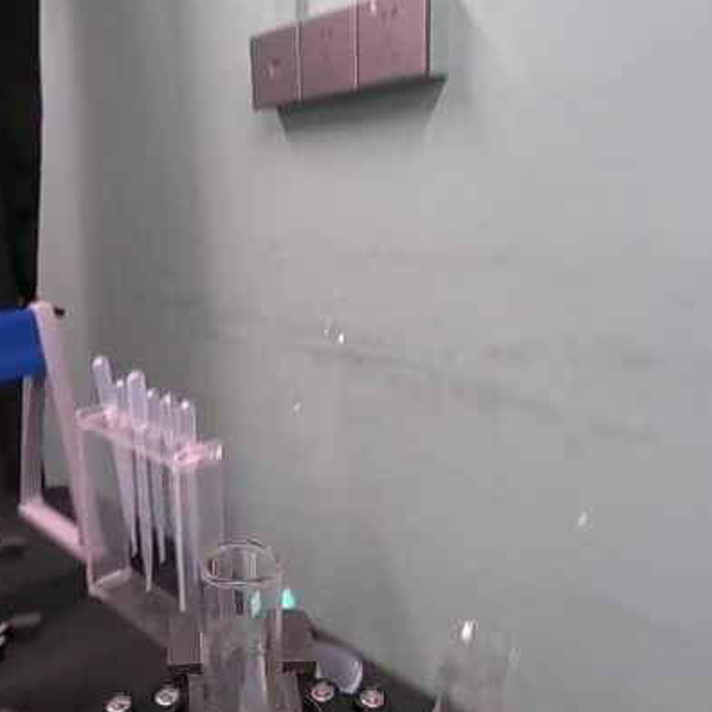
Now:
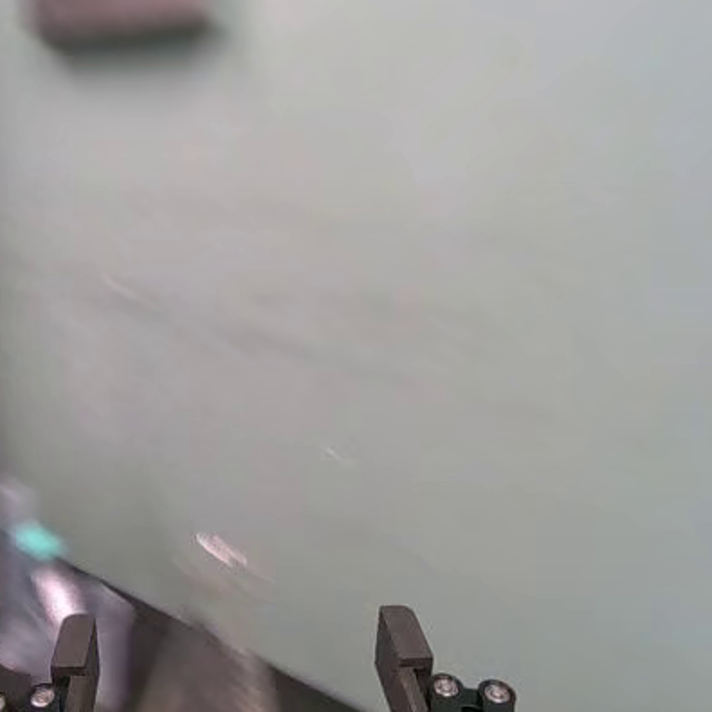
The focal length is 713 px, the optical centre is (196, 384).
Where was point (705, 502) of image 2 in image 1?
out of view
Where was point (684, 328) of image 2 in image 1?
out of view
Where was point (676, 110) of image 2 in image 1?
out of view
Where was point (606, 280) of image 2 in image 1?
out of view
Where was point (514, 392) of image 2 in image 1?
[702, 418]
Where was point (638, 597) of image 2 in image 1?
out of view
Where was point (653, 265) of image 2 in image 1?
out of view
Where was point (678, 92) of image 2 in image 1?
out of view
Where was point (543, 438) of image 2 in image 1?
out of view
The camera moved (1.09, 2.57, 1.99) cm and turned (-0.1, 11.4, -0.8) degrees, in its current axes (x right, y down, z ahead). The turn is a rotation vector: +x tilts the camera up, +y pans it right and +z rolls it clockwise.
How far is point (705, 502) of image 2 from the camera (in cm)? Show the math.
Match in image 1: out of view, so can't triangulate
Estimated depth ≈ 55.9 cm
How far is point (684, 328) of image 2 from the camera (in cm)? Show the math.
Match in image 1: out of view, so can't triangulate
Estimated depth ≈ 54.9 cm
